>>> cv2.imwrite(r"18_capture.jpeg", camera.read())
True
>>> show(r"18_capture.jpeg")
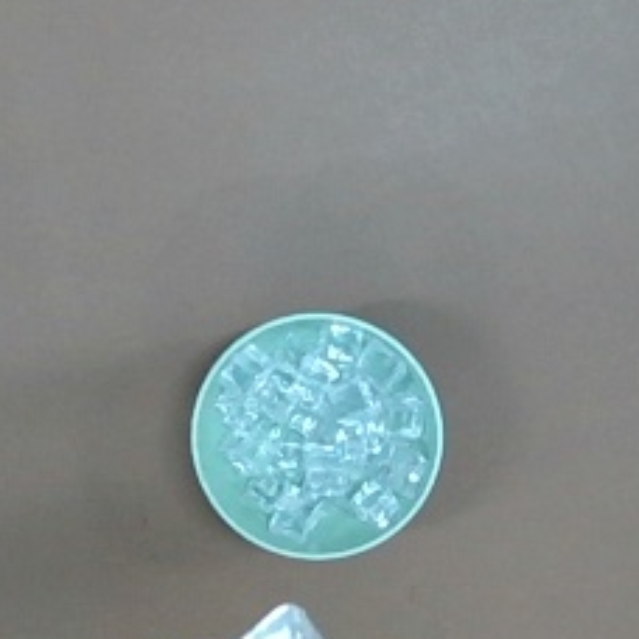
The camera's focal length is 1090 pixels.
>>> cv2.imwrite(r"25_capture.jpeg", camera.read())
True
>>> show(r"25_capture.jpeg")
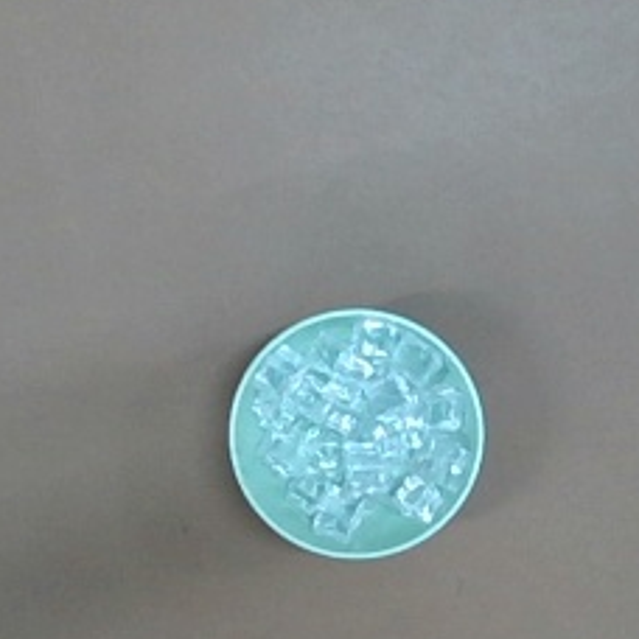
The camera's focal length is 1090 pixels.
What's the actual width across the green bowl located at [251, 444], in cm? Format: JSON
{"answer_cm": 13.7}
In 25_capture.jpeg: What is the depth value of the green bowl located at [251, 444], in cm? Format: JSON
{"answer_cm": 58.6}
